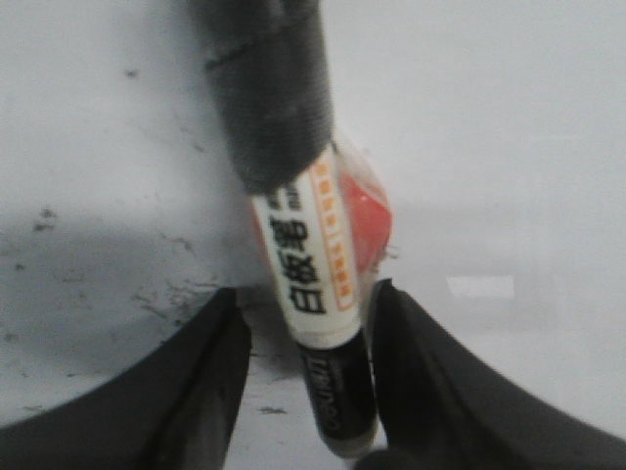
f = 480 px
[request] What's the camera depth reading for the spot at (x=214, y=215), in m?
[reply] 0.111 meters
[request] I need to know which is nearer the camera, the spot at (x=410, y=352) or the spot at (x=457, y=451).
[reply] the spot at (x=457, y=451)
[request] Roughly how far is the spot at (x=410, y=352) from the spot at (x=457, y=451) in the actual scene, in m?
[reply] 0.023 meters
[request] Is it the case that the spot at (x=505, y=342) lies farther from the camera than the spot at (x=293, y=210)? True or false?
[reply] true
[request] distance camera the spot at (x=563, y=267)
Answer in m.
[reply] 0.121 meters
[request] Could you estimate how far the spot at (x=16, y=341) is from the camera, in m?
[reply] 0.127 meters
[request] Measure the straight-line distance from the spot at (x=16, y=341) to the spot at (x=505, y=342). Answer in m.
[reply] 0.131 meters
